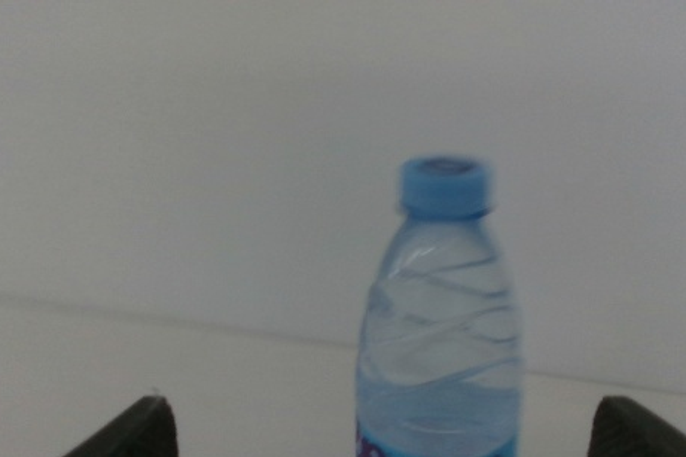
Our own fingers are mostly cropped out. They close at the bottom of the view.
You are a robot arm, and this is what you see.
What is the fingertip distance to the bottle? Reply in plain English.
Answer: The gap between the jaw tips and the bottle is about 10.9cm.
